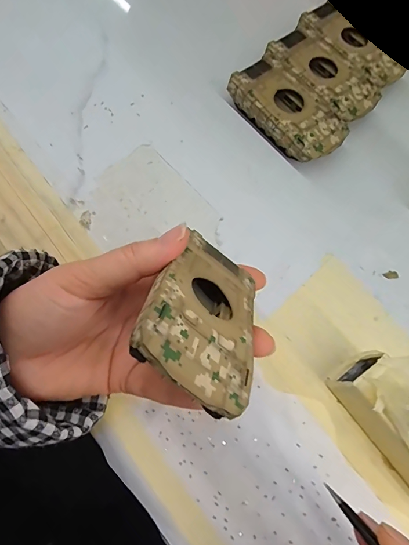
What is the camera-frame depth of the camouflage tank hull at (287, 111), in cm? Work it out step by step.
Edge pixels: (237, 71), (326, 155)
Real span across the view ~ 10.0 cm
Span in the image = sqrt((326 - 237)**2 + (155 - 71)**2) = 122 px
Focal length ~ 370 px
Depth = focal length * real span / span in the image = 370 * 10.0 / 122 = 30.3 cm
